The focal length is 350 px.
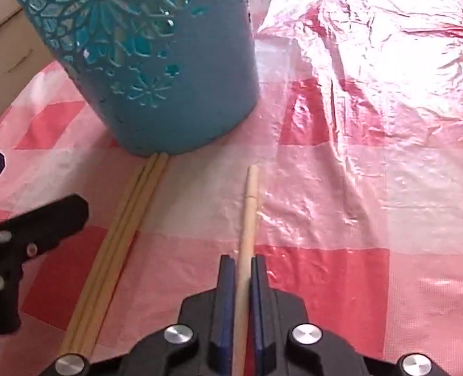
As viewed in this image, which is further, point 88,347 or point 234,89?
point 234,89

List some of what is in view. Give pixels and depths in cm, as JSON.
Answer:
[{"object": "single pale wooden chopstick", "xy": [249, 210], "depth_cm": 15.1}, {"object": "tall teal plastic basket", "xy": [139, 28], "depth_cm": 12.9}]

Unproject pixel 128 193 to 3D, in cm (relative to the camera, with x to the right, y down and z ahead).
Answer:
(-5.4, 0.3, 17.9)

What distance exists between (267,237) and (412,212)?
0.06 metres

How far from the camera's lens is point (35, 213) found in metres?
0.13

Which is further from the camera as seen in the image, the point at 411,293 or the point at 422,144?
the point at 422,144

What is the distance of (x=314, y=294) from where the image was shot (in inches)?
4.70

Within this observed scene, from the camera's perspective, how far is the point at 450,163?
0.448 feet

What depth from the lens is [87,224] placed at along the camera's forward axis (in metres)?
0.17

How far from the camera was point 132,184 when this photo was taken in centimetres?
18.4

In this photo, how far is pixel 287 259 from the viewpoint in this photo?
0.13 m

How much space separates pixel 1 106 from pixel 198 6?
127.2 cm

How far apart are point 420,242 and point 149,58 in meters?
0.14

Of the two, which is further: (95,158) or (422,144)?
(95,158)

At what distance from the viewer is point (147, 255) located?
151 mm

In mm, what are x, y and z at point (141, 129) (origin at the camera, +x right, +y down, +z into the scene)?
(-47, -30, 176)

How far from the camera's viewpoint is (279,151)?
170 millimetres

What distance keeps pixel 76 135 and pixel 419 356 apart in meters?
0.24
